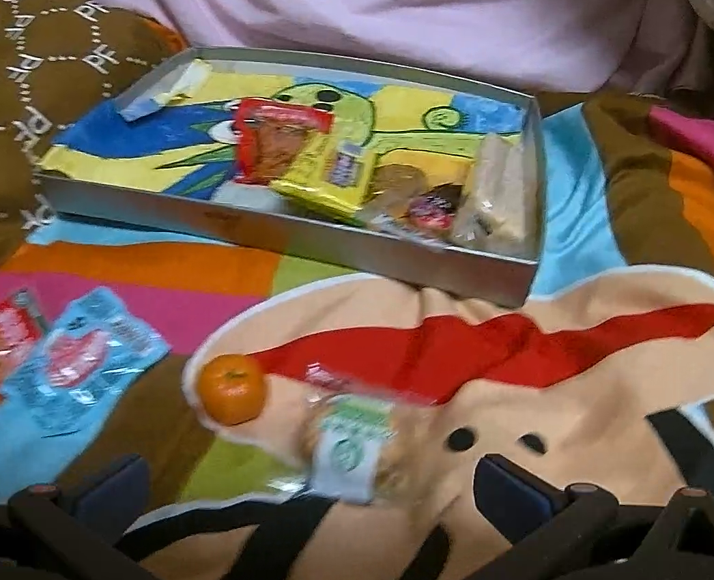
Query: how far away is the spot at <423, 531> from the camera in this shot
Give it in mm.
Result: 192 mm
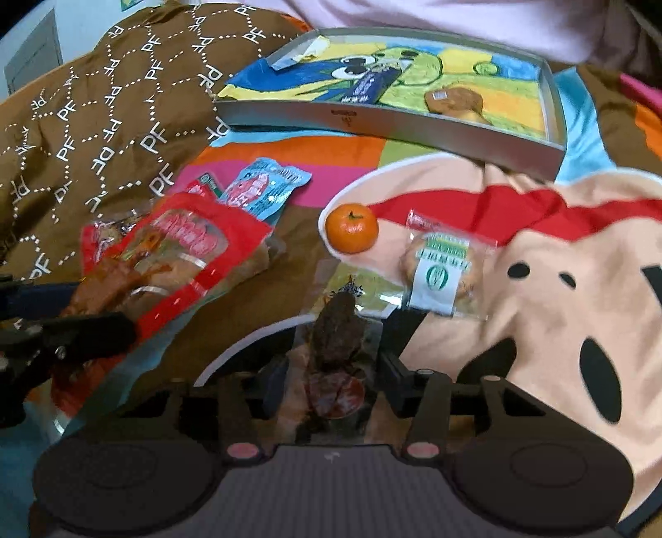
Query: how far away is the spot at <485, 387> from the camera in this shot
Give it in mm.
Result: 81 mm
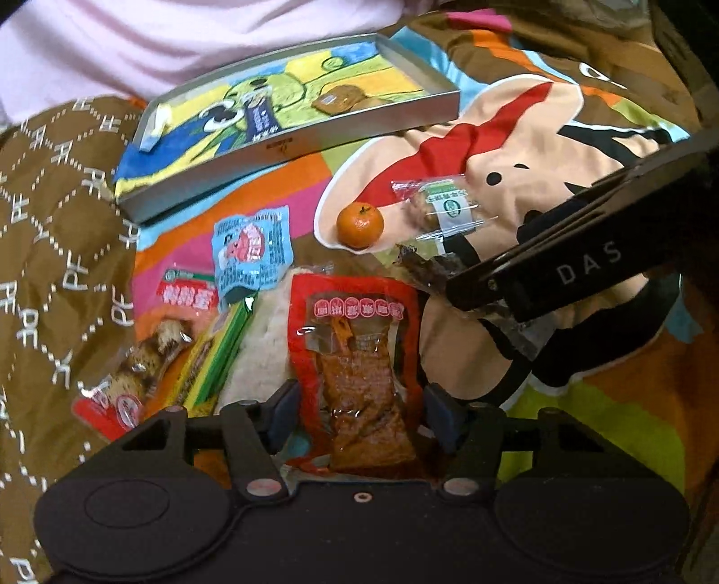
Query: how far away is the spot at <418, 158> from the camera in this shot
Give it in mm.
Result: 294 mm
